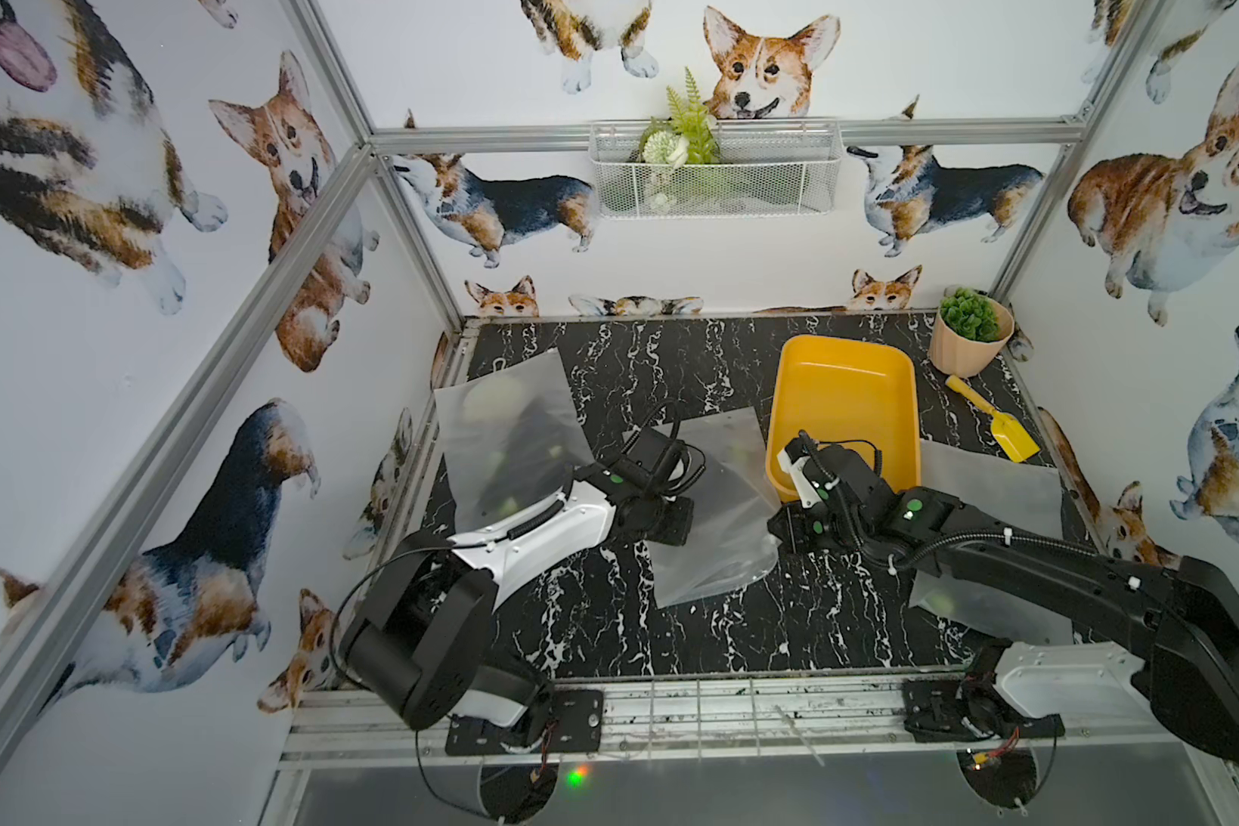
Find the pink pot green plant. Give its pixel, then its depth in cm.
(973, 329), 105.7 cm
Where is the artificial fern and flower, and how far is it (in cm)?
(684, 137), 83.4 cm
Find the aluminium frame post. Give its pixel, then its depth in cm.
(363, 166), 92.3 cm
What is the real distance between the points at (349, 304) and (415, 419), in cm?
29.7
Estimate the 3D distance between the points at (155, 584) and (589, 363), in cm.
71.2
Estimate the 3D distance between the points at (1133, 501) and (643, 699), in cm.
81.1
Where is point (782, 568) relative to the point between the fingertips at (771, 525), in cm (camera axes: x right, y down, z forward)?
2.6, 8.7, 6.7
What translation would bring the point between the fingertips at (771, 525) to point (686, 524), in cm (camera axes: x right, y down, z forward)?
-12.2, -1.2, -4.0
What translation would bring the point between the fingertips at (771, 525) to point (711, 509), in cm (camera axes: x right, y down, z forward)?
-8.5, 0.2, 10.0
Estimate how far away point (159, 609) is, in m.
0.567
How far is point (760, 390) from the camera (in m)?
1.115
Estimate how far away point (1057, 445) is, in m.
1.082
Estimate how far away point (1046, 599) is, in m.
0.504
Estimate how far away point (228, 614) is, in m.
0.653
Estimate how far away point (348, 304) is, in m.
0.884
